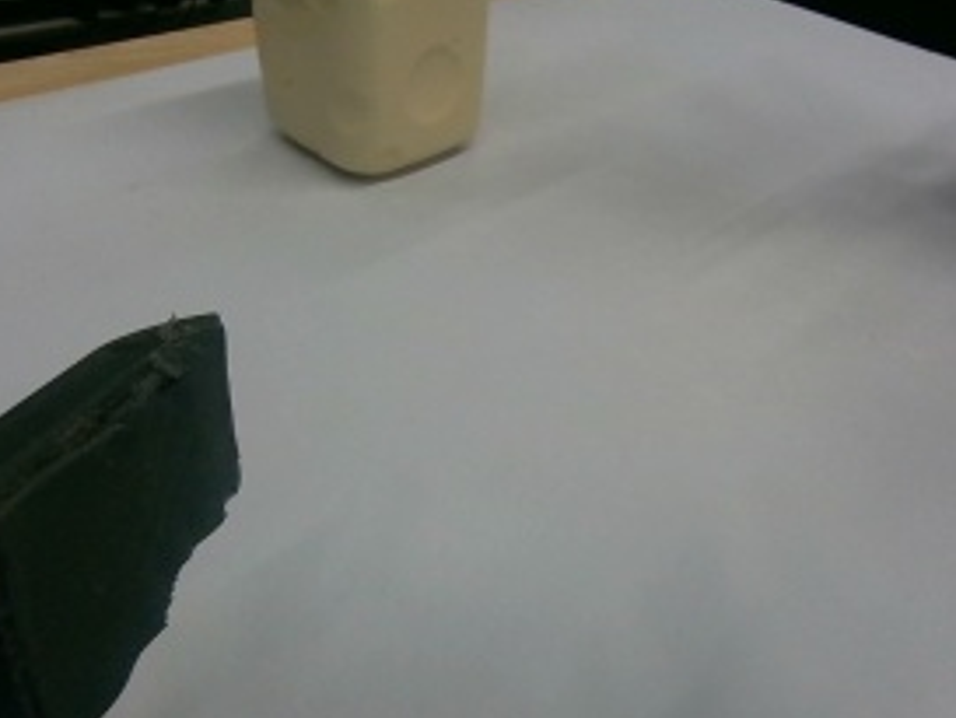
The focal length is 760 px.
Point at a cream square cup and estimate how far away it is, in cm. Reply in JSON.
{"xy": [369, 19], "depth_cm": 28.9}
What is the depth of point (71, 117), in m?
0.357
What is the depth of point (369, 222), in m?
0.316
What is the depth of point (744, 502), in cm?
22.4
